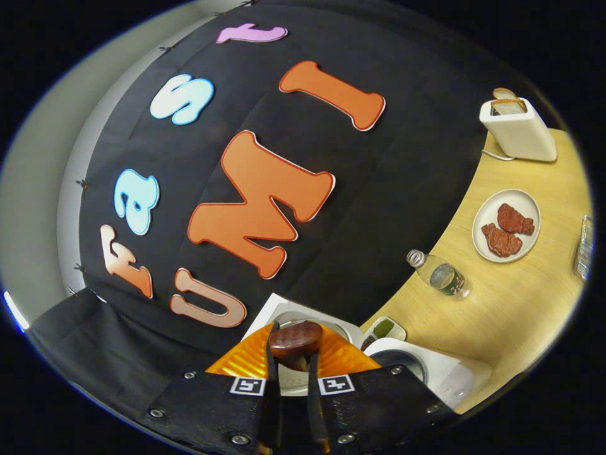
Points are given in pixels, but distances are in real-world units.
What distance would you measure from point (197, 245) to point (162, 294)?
1.145 ft

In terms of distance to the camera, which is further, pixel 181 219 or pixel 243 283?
pixel 243 283

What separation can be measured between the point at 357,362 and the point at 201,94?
0.691 m

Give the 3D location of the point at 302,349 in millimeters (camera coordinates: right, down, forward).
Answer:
(1, 74, 91)

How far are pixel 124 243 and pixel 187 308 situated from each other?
1.269ft

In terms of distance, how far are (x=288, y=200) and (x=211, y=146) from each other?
26.9 centimetres

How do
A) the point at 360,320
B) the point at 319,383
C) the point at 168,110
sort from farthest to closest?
1. the point at 360,320
2. the point at 168,110
3. the point at 319,383

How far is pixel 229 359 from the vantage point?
81 millimetres

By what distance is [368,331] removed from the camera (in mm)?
581

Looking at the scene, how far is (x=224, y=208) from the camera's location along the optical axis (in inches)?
19.86

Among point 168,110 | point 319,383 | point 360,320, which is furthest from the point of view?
point 360,320

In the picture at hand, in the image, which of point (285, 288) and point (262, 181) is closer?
point (262, 181)

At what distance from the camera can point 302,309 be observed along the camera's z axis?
0.867ft

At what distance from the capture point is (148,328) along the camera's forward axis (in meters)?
0.665

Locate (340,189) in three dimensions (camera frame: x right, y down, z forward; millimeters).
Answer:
(97, -111, 503)

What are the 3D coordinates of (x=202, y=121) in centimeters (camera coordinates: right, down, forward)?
(-26.9, -33.8, 43.5)

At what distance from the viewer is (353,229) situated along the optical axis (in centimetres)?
53.8

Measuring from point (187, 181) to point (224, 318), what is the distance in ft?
1.919

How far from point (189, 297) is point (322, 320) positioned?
0.590m

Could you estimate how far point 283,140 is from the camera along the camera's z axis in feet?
1.514

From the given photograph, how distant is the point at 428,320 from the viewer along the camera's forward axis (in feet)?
1.328

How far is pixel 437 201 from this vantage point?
513 millimetres

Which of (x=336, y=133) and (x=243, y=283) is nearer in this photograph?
(x=336, y=133)
